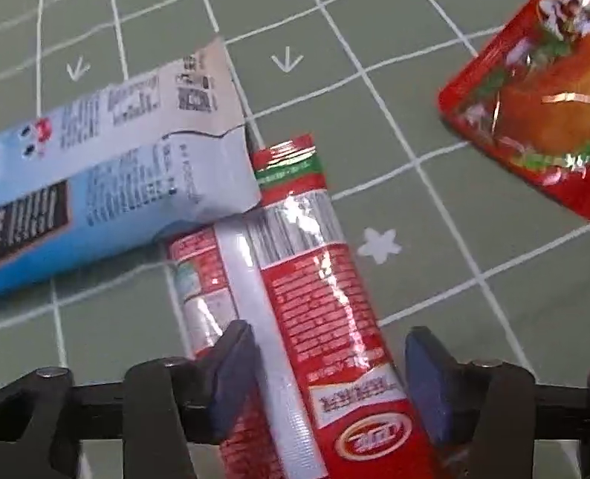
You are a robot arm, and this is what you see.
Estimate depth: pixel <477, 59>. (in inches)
about 8 in
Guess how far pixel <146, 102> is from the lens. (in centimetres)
about 21 cm
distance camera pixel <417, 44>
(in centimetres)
about 23 cm
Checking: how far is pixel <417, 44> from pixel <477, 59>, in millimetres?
about 30 mm
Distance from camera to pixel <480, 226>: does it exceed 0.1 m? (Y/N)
Y
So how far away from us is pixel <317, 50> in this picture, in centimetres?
about 23 cm
